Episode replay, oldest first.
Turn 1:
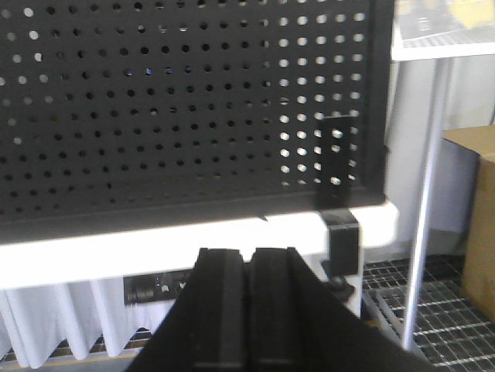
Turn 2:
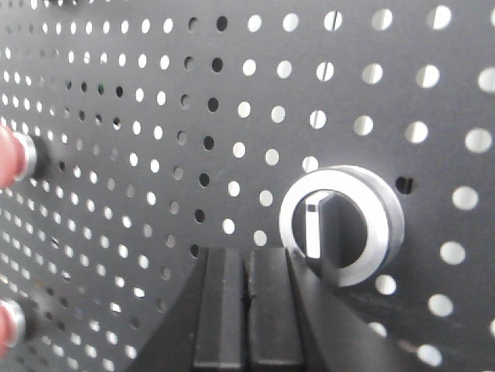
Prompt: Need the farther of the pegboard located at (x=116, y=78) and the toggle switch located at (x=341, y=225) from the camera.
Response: the pegboard

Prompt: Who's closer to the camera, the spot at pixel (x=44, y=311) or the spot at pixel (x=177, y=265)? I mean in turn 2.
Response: the spot at pixel (x=177, y=265)

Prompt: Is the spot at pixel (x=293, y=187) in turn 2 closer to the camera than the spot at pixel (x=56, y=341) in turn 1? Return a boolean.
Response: true

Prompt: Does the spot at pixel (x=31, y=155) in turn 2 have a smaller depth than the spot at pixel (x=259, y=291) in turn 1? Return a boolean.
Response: false

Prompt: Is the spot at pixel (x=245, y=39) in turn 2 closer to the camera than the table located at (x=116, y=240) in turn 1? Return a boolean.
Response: true

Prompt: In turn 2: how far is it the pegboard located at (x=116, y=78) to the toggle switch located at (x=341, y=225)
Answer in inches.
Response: 5.3 in

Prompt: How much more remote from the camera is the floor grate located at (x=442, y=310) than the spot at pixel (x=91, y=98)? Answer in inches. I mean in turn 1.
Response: 30.5 in

